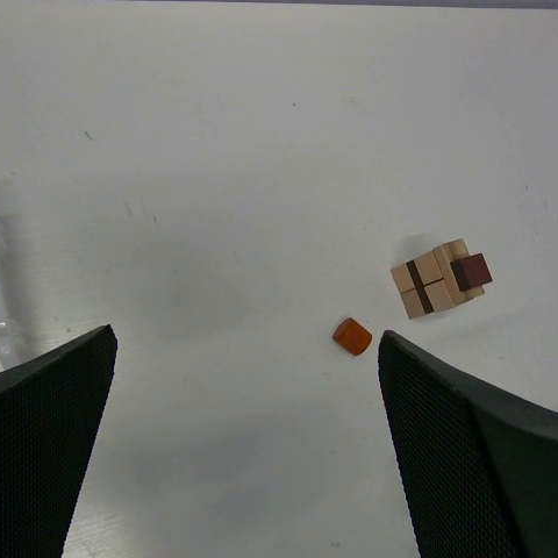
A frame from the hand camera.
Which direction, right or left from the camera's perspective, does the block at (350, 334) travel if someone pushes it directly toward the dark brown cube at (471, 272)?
Right.

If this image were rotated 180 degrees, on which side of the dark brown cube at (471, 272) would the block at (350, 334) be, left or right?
Right.

